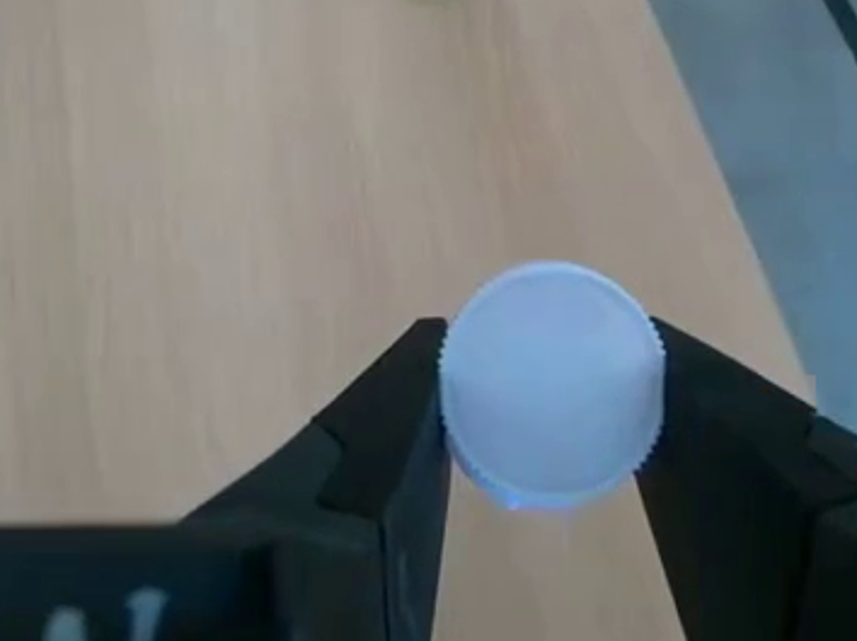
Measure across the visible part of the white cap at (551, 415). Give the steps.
Real span ≈ 2.9 cm
Endpoints: (551, 262), (551, 509)
Apparent span = 509 - 262 = 247 px
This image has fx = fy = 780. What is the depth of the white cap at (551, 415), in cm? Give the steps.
Distance = focal length × real span / apparent span = 780 × 2.9 / 247 = 9.2 cm
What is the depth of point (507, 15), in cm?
23.6
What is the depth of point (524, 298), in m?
0.09
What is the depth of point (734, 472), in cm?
7.1
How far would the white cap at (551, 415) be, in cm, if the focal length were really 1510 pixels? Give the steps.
Distance = focal length × real span / apparent span = 1510 × 2.9 / 247 = 17.7 cm
